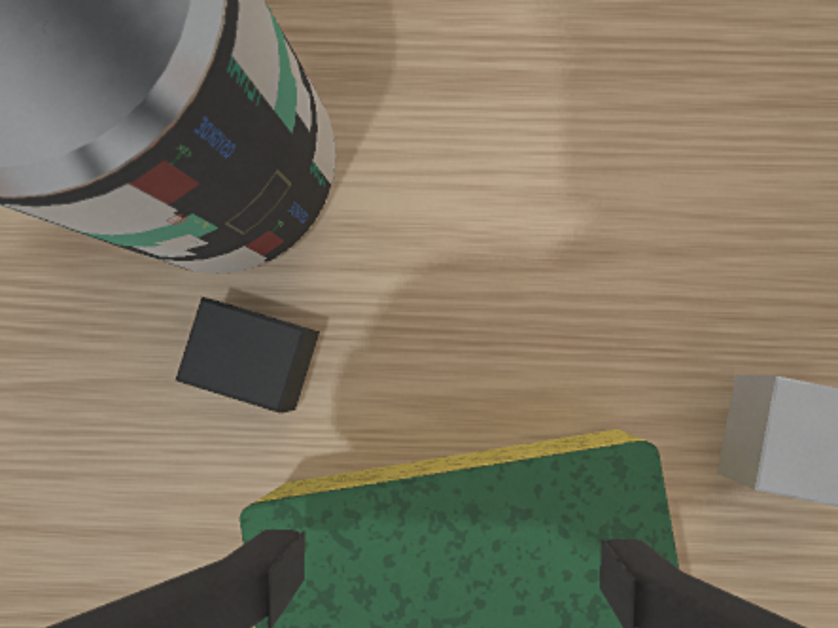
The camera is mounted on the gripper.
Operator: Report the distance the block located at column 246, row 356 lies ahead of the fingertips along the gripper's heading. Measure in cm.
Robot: 4.9 cm.
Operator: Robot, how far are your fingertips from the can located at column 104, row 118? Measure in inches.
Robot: Approximately 4.4 in.
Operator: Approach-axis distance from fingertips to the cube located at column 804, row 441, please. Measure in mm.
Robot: About 34 mm, forward only.
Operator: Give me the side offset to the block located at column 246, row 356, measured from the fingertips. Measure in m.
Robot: Roughly 0.060 m to the left.
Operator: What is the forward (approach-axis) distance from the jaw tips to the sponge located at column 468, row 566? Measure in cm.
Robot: 2.6 cm ahead.
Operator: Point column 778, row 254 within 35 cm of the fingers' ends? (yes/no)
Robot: Yes.
